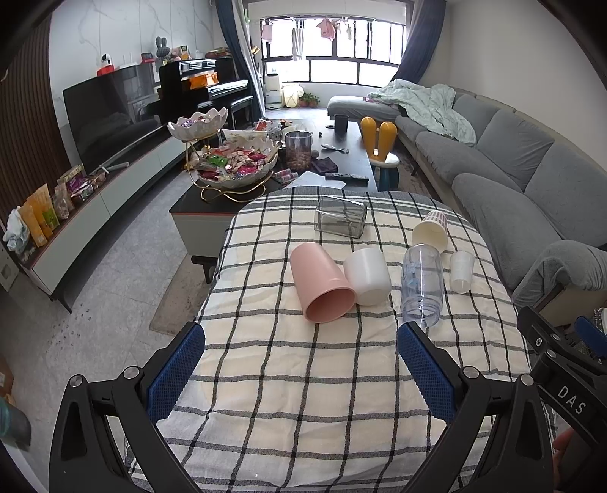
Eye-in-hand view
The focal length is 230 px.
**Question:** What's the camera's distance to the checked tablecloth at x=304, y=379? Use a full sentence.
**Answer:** The depth of the checked tablecloth at x=304, y=379 is 26.8 centimeters.

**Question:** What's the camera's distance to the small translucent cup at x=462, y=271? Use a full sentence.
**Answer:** The depth of the small translucent cup at x=462, y=271 is 33.5 centimeters.

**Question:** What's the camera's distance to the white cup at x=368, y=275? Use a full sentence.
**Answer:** The depth of the white cup at x=368, y=275 is 31.8 centimeters.

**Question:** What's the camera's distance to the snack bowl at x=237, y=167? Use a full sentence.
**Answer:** The depth of the snack bowl at x=237, y=167 is 68.3 centimeters.

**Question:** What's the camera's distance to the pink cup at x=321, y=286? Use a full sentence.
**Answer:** The depth of the pink cup at x=321, y=286 is 28.8 centimeters.

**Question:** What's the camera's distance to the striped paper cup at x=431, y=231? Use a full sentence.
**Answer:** The depth of the striped paper cup at x=431, y=231 is 38.7 centimeters.

